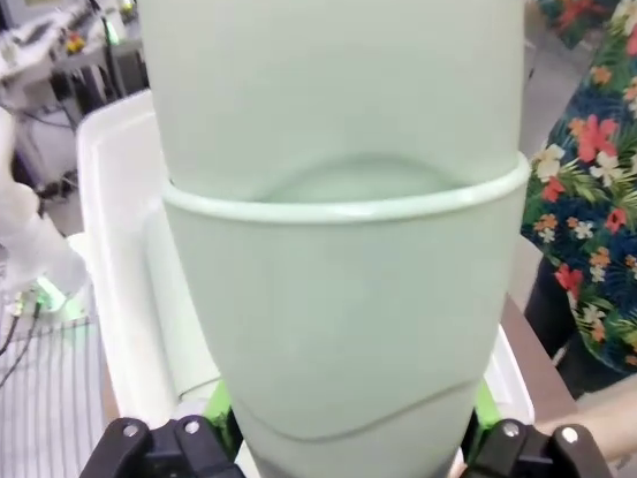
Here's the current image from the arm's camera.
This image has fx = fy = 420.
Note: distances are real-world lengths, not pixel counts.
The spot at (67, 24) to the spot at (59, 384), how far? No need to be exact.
roughly 95 inches

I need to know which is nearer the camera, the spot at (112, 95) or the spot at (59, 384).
the spot at (59, 384)

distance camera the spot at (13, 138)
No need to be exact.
roughly 23 inches

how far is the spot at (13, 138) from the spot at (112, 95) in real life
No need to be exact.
roughly 74 inches

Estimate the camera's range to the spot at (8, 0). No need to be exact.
roughly 86 inches

